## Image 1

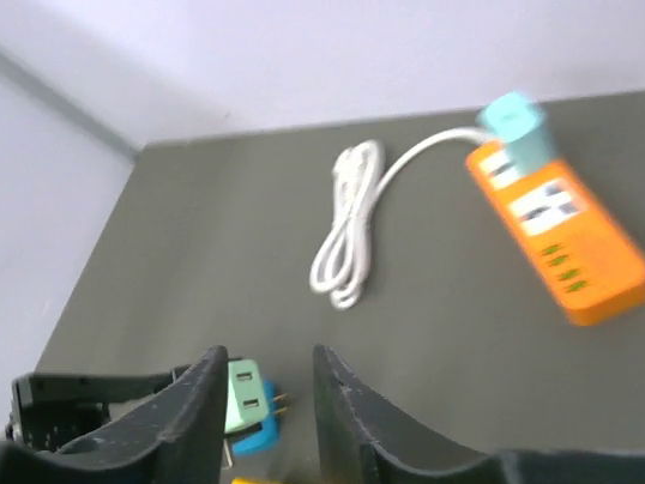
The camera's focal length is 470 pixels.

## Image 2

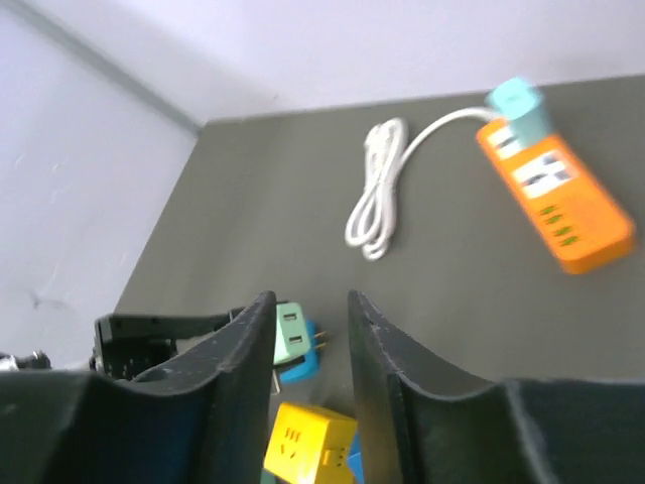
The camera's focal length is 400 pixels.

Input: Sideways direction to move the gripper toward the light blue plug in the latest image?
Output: right
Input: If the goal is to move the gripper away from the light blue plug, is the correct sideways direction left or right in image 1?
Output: left
